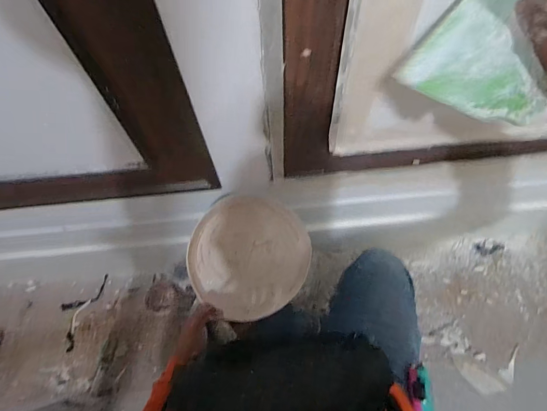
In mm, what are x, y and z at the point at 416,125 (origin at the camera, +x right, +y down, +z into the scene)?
(213, -119, 514)

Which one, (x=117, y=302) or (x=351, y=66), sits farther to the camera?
(x=117, y=302)

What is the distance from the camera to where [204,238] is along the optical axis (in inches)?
23.91

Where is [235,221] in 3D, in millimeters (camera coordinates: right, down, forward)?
(-68, 28, 615)

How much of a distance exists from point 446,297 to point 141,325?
83.0 centimetres

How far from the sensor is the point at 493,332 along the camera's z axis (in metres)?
0.881

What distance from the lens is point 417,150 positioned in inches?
23.21

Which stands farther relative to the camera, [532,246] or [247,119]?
[532,246]

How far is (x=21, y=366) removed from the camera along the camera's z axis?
92.2cm

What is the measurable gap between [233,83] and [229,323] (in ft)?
1.157

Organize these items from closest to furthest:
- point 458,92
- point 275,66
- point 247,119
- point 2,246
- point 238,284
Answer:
point 458,92 → point 275,66 → point 247,119 → point 238,284 → point 2,246

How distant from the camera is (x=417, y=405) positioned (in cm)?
54.3

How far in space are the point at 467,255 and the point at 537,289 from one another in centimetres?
18.8

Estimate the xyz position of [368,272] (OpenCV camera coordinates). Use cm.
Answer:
(20.5, 14.5, 74.4)

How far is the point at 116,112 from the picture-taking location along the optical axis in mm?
437

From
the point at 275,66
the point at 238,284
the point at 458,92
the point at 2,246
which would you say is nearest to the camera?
the point at 458,92

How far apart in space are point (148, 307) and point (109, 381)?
0.639 feet

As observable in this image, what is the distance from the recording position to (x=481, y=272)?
0.950 metres

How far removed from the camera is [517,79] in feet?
0.880

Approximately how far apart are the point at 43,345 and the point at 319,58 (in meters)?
1.031

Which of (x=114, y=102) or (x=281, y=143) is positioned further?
(x=281, y=143)

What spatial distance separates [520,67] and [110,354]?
953mm

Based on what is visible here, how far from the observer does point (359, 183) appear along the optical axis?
667 millimetres
